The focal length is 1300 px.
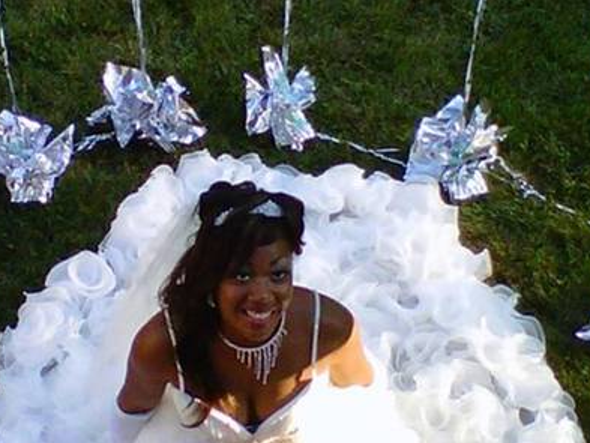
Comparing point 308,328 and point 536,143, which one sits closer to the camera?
point 308,328

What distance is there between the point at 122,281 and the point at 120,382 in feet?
2.20

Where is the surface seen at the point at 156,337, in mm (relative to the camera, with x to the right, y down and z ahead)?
(-332, 278, 3105)

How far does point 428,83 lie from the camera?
18.0ft

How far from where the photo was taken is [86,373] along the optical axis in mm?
3941

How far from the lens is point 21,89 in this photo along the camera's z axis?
531 cm

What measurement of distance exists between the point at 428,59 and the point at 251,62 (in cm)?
75

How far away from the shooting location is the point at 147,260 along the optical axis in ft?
12.2

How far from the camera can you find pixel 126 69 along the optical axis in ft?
16.7

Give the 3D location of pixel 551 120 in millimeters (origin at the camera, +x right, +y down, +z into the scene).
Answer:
(1031, -402, 5374)

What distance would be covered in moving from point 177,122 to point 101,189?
40 centimetres

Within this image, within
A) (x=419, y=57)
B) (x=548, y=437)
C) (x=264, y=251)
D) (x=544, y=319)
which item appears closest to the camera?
(x=264, y=251)

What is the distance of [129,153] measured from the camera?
16.7 feet

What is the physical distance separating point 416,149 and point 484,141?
0.25 m

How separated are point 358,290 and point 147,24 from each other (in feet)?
6.34

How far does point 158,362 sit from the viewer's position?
314cm

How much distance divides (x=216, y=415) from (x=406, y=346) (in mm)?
1115

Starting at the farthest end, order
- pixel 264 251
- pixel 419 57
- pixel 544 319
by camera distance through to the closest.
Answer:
pixel 419 57 → pixel 544 319 → pixel 264 251

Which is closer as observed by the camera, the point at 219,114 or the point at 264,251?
the point at 264,251

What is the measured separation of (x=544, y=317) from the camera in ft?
15.5

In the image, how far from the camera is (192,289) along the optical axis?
295 cm

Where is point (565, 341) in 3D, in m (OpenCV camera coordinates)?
(0.95, 0.43, 4.65)

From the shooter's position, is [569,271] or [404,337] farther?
[569,271]
